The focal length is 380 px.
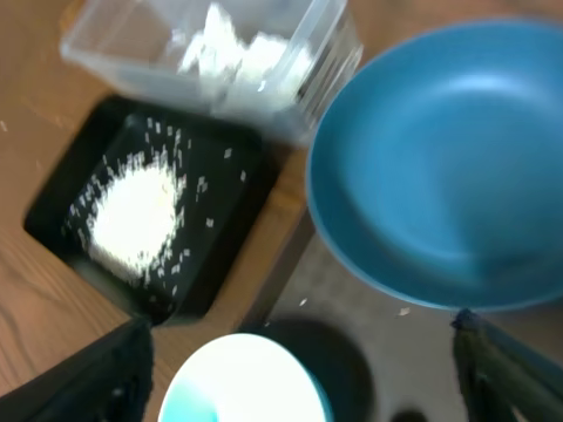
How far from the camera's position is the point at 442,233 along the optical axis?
0.850ft

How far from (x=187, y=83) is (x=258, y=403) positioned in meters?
0.254

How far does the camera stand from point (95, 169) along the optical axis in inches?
18.67

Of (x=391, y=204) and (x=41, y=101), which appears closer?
(x=391, y=204)

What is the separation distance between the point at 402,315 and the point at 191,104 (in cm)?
26.9

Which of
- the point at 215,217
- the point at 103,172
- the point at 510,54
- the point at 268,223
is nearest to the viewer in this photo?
the point at 510,54

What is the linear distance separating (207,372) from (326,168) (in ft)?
0.544

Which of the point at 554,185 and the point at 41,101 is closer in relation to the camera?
the point at 554,185

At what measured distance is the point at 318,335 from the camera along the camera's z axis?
0.275 m

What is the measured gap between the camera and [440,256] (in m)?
0.254

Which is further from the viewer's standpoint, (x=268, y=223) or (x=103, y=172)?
(x=103, y=172)

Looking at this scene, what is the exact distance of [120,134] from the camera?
1.579ft

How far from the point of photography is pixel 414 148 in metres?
0.291

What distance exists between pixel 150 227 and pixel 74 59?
0.674 feet

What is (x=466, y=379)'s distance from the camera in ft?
0.286

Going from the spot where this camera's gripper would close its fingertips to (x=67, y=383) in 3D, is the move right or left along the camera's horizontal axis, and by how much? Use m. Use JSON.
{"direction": "left", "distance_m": 0.039}

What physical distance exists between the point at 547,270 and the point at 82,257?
422 millimetres

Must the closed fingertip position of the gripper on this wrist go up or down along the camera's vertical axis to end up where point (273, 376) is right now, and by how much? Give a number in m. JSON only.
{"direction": "down", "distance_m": 0.076}

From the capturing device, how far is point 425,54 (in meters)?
0.278

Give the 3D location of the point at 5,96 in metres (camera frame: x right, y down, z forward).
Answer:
(-0.487, -0.202, 0.683)

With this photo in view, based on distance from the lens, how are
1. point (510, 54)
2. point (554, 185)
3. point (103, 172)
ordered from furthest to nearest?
point (103, 172) → point (510, 54) → point (554, 185)

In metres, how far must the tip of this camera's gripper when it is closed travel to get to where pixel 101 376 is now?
0.043

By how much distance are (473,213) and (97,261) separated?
36.2 centimetres

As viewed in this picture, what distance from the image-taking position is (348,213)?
27.4 centimetres

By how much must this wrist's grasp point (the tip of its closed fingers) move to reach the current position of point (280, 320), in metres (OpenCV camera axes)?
(-0.004, 0.049, 0.197)

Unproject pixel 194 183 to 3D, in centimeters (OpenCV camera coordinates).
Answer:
(-8.8, -2.8, 38.8)

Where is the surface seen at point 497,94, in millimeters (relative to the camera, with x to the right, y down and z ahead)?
(160, -86, 273)
